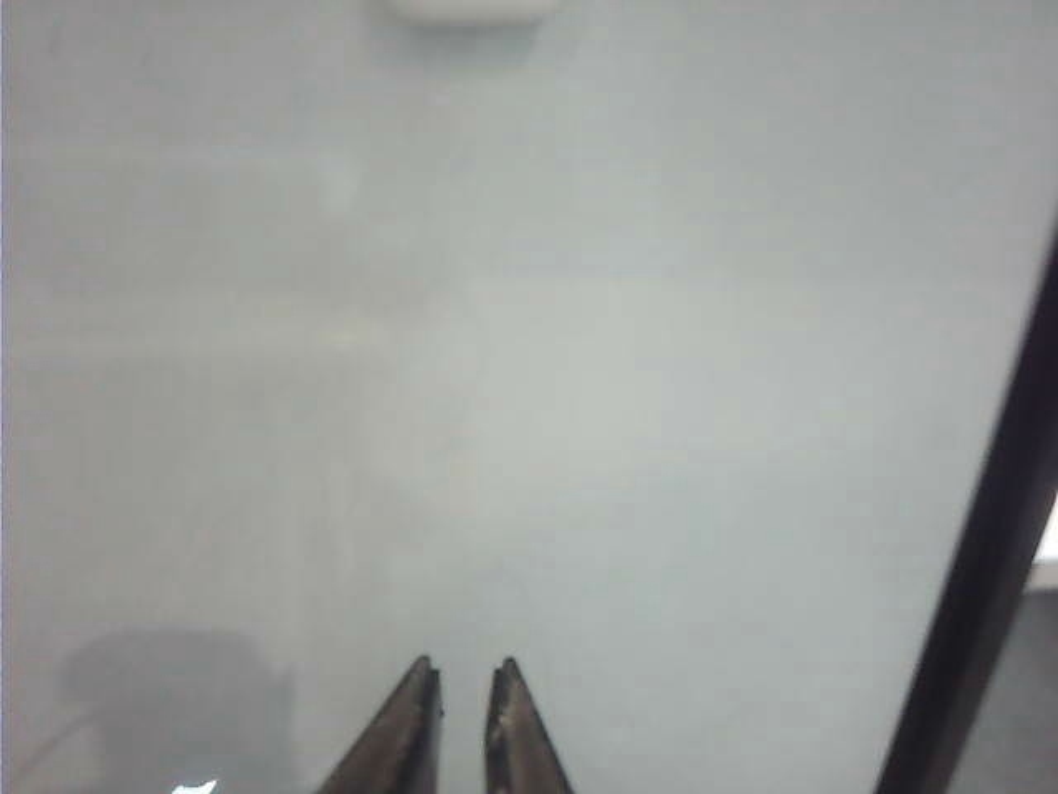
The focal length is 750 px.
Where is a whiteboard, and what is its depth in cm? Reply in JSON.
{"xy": [629, 366], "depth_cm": 34.7}
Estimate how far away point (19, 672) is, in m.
0.356
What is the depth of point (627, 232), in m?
0.319
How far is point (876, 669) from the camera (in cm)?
47.0
